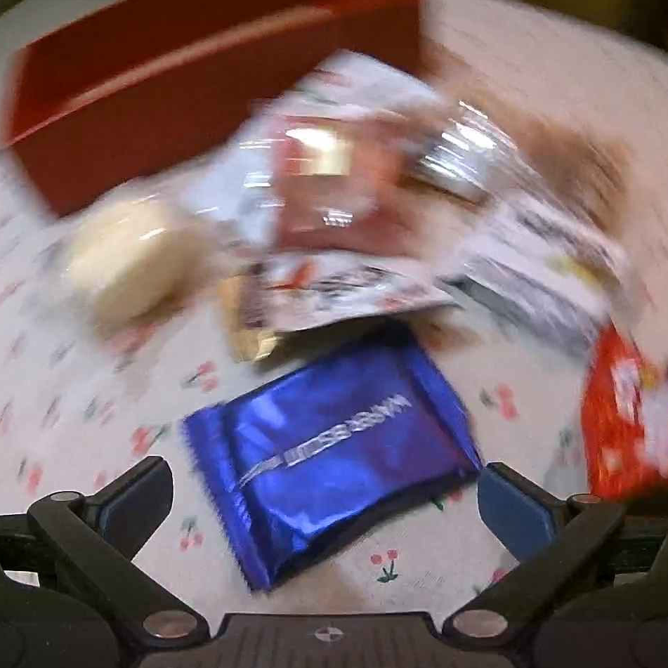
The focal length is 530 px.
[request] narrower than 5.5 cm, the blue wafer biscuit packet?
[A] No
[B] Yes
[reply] [A] No
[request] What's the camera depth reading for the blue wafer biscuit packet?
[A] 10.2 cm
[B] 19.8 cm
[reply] [B] 19.8 cm
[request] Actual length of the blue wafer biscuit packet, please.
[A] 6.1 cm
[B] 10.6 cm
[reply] [B] 10.6 cm
